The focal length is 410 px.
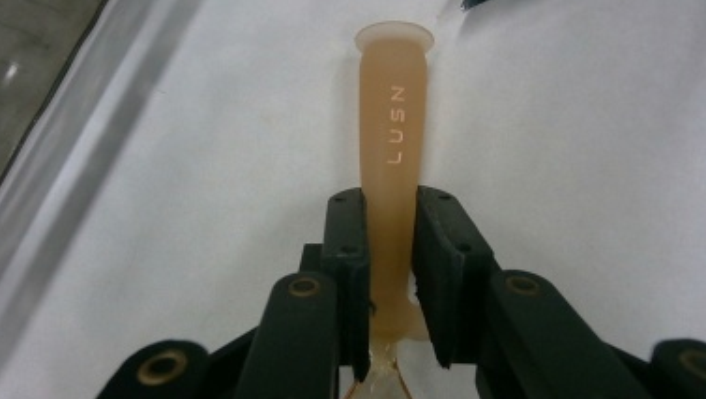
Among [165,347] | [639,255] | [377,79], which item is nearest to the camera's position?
[165,347]

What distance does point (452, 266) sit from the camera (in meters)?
0.072

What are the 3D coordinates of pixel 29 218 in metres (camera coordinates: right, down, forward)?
(-0.090, 0.005, 0.111)

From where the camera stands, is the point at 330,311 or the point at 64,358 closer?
the point at 330,311

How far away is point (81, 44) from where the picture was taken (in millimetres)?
115

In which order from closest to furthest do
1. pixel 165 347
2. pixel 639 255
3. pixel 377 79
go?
pixel 165 347, pixel 377 79, pixel 639 255

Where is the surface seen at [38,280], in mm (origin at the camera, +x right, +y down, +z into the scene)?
(-85, 22, 109)

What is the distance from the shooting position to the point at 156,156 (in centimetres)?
11.4

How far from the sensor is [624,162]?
11.4 cm

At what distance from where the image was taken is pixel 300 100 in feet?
0.381

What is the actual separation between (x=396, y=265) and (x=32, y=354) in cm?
9.9

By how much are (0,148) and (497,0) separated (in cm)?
14.4

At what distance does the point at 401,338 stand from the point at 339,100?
0.066 m

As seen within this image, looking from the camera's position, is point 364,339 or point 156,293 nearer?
point 364,339

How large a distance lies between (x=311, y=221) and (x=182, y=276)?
0.038 meters

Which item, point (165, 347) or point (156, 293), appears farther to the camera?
point (156, 293)

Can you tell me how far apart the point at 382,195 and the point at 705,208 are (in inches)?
3.72

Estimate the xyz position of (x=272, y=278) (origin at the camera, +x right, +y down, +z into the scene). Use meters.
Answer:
(-0.022, 0.021, 0.109)

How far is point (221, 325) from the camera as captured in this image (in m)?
0.108

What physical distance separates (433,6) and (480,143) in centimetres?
4.4

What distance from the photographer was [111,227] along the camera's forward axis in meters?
0.111

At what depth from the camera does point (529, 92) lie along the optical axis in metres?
0.117

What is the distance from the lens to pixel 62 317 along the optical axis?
0.108 meters
